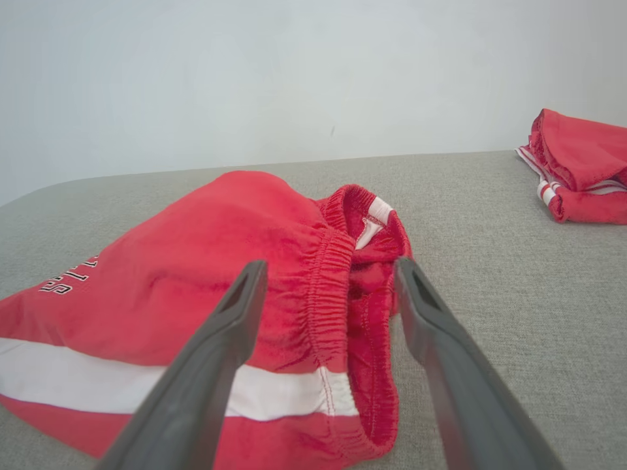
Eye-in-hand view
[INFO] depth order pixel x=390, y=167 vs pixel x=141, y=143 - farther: Pixel x=141, y=143.
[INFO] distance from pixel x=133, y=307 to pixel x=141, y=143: 65.9 cm.
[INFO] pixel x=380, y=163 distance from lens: 42.2 cm.
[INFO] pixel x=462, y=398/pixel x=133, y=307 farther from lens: Pixel x=133, y=307.
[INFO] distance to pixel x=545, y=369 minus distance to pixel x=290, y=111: -47.7 cm.
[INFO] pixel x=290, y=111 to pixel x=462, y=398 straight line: 63.2 cm.
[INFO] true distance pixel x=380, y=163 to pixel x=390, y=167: 2.2 cm.
